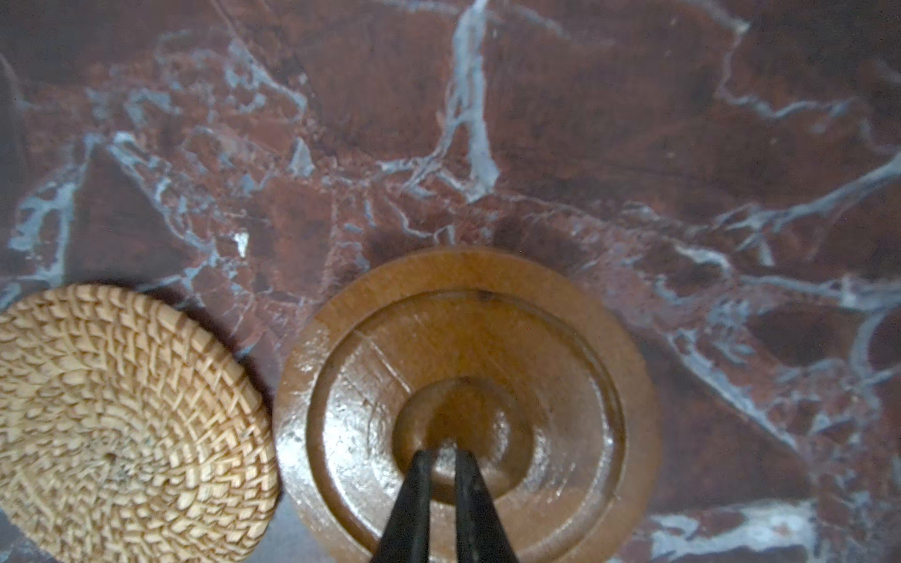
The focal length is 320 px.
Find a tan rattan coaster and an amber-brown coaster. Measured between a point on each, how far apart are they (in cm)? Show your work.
Tan rattan coaster: at (139, 475), depth ≈ 10.7 cm
Amber-brown coaster: at (461, 348), depth ≈ 8.7 cm
Gap across the image ≈ 11.6 cm
Depth gap = 10.7 - 8.7 = 2.0 cm
Total distance = √(gap across the image² + depth gap²) = √(11.6² + 2.0²) = 11.8 cm
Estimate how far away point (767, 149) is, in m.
0.081
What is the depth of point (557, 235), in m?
0.088
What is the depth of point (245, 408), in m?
0.098
